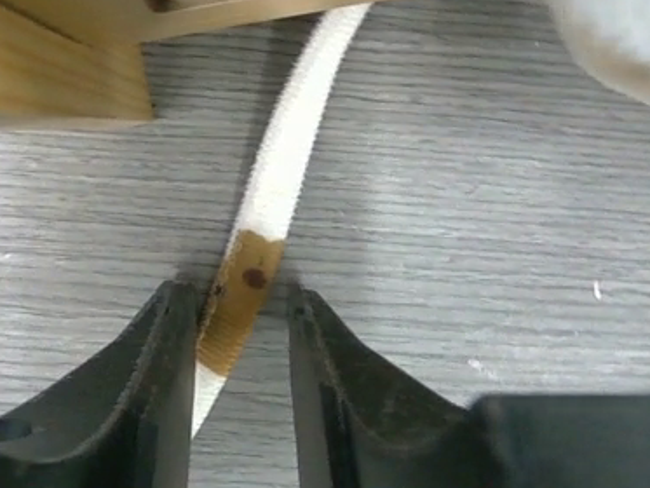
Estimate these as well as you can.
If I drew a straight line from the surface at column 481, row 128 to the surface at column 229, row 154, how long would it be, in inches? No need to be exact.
I'd say 2 inches.
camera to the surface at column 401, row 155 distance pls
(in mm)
Depth: 151 millimeters.
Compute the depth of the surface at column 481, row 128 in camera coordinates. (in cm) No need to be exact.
Close to 15 centimeters.
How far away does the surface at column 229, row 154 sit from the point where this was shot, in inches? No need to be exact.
Its depth is about 6 inches.
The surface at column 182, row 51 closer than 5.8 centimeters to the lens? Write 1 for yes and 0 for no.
0
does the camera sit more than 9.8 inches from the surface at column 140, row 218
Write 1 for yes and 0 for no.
0
